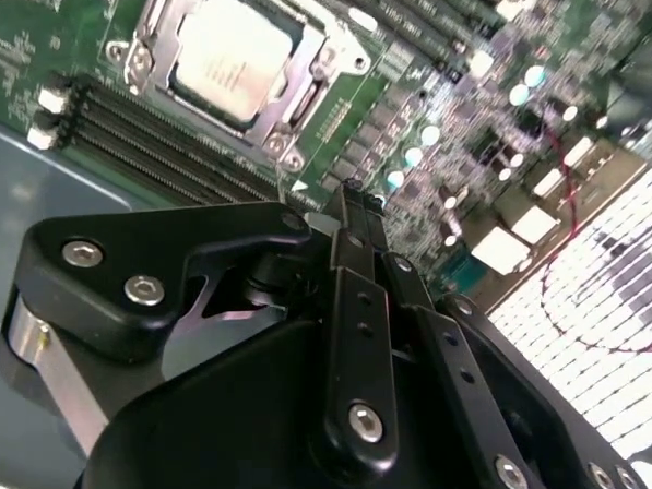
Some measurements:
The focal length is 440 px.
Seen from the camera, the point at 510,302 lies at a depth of 205 millimeters.
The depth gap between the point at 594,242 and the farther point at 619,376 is 56 millimeters.
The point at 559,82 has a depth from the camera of 192 millimeters.
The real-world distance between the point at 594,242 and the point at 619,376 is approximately 123 millimeters.
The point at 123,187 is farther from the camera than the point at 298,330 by 138 millimeters.
